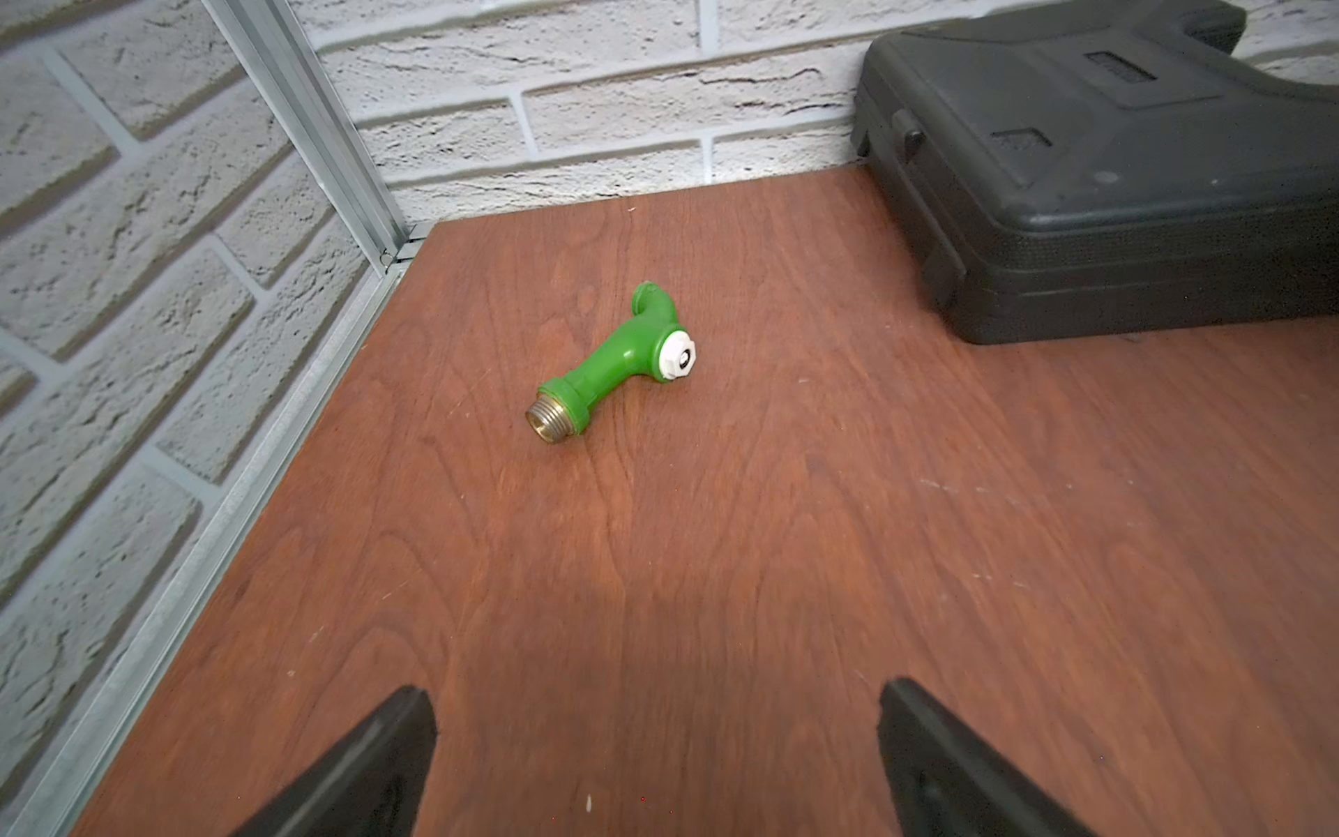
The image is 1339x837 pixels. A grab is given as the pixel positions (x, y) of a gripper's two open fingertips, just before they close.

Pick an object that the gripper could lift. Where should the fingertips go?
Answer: [[605, 334], [705, 307]]

